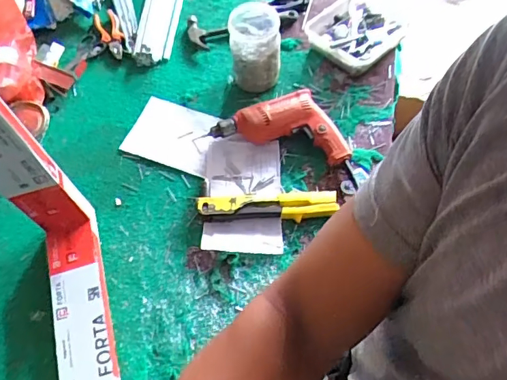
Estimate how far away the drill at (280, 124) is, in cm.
92.4
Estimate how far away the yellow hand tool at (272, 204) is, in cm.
85.2
